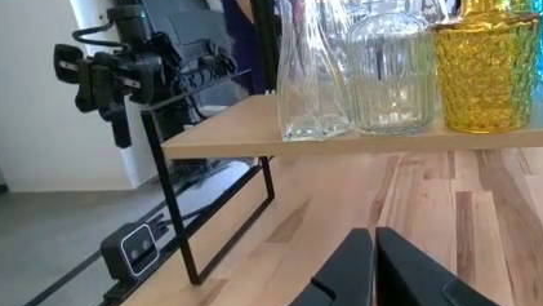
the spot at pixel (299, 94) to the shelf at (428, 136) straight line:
10.4 cm.
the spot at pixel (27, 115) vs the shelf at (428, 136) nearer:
The shelf at (428, 136).
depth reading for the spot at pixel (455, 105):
28.4 cm.
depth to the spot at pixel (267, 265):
42.3 cm.
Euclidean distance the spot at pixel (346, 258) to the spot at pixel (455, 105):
23.9 cm.
